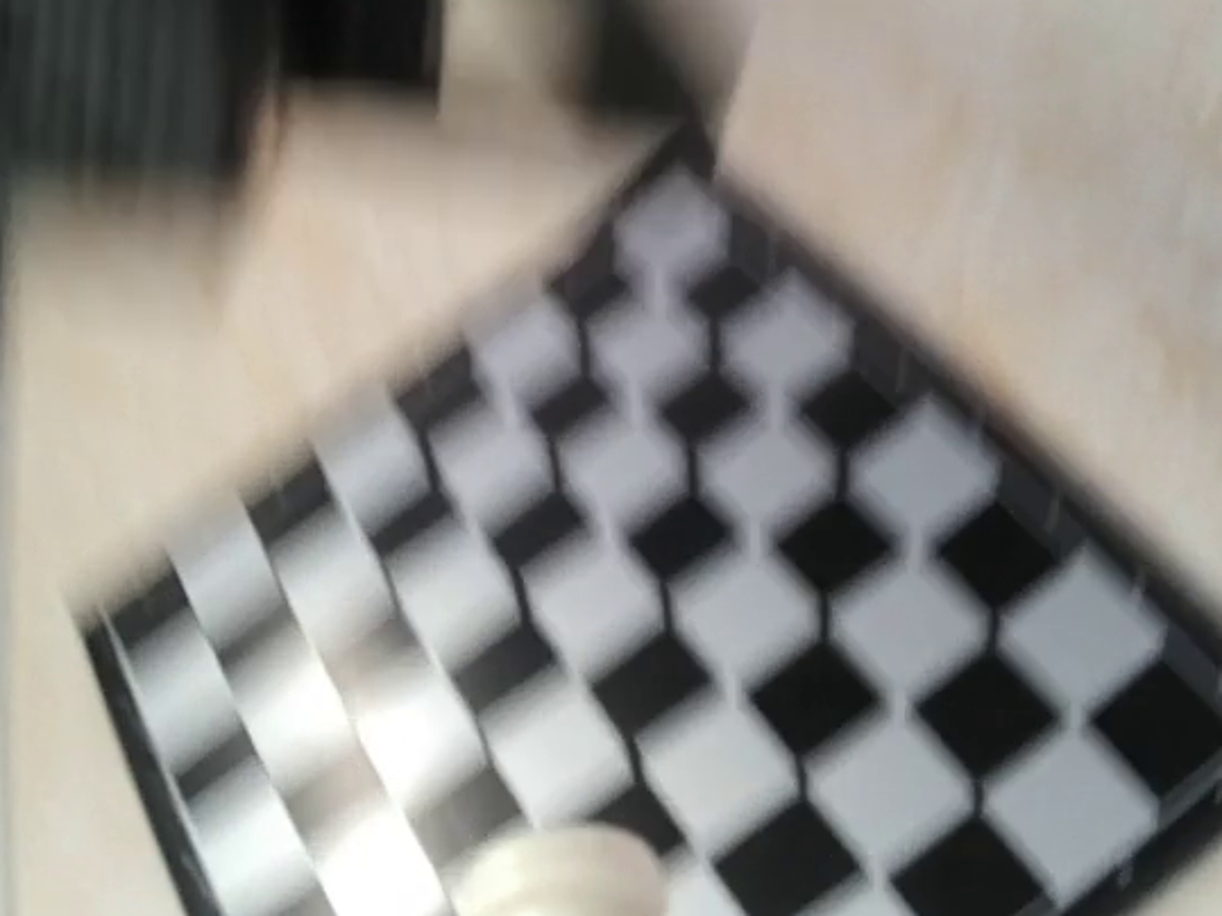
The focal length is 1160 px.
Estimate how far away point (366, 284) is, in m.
0.434
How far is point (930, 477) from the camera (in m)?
0.308
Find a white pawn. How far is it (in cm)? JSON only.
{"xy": [561, 908], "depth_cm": 9.7}
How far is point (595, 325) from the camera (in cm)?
37.0
